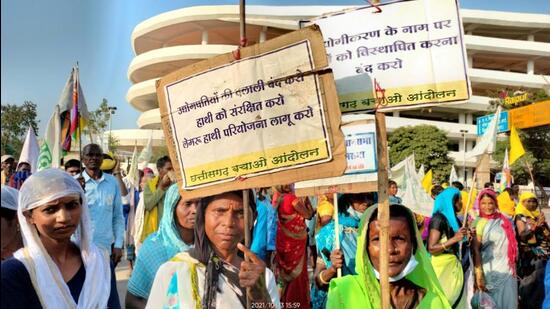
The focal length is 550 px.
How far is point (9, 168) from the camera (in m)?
6.250
